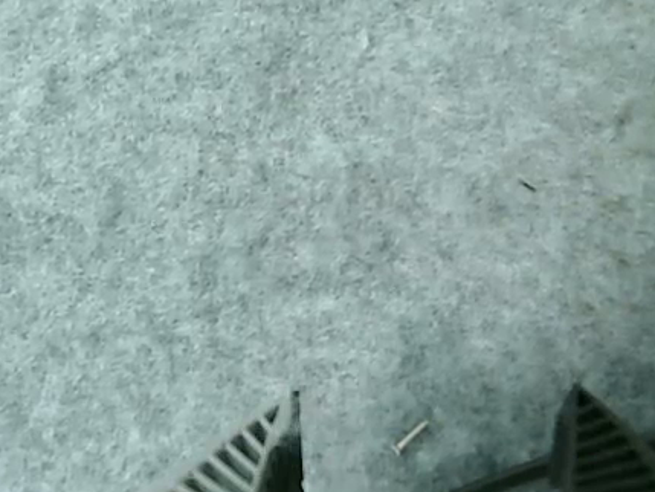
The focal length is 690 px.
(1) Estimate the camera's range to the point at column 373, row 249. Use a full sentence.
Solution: The point at column 373, row 249 sits 164 mm from the camera.
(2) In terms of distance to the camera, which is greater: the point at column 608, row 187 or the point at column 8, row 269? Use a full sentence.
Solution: Of the point at column 608, row 187 and the point at column 8, row 269, the camera is farther from the point at column 8, row 269.
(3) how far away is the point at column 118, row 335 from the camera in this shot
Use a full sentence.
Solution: Judging by eye, the point at column 118, row 335 is 178 mm from the camera.
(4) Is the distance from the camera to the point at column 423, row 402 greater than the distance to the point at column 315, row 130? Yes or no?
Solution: no
